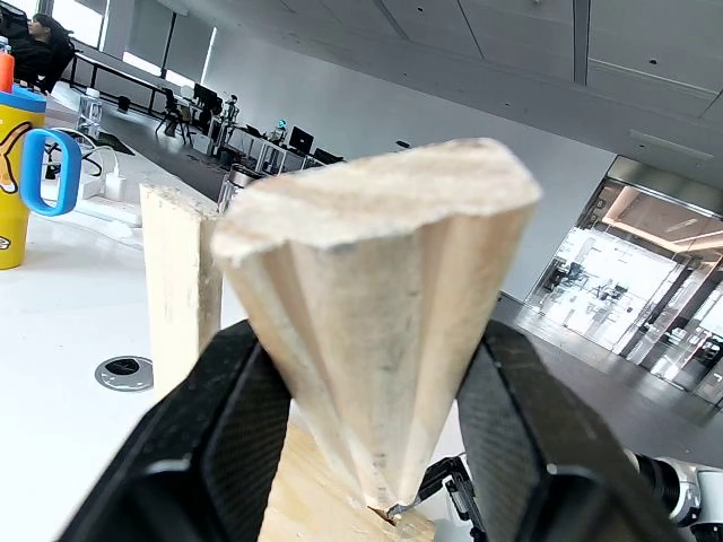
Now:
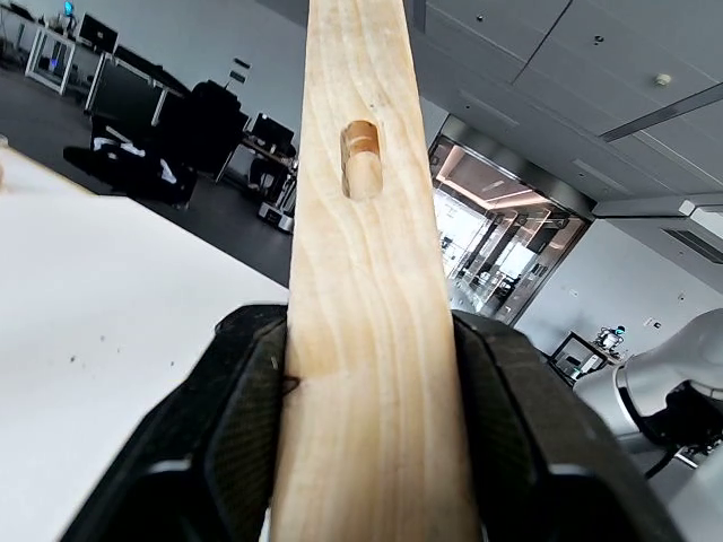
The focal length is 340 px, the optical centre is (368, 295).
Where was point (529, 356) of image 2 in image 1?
on the gripper
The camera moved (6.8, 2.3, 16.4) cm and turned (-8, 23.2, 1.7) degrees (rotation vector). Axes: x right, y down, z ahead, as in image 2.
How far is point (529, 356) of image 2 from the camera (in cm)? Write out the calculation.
In image 1: it moves with the camera, so can't triangulate
Depth by eye ~ 6.5 cm
